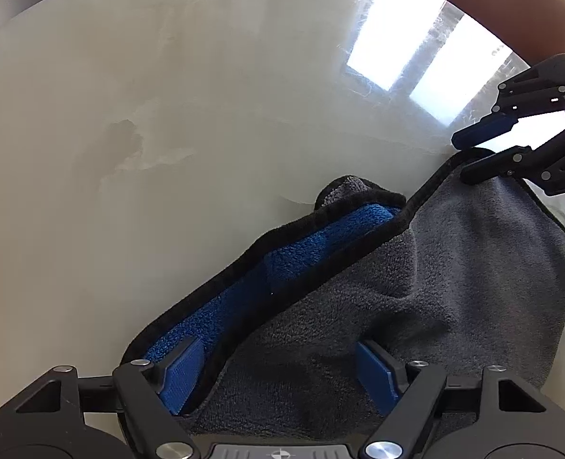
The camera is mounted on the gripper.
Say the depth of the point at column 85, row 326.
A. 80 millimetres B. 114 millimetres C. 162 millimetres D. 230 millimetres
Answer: C
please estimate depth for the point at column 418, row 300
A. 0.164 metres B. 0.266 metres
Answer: A
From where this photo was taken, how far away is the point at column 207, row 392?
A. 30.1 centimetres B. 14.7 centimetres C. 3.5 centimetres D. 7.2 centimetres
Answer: B
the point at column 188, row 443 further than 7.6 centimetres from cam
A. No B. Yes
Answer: A
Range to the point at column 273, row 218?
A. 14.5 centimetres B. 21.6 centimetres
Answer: B
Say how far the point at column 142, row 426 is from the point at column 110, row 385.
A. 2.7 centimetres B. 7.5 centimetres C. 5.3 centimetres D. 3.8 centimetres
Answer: A
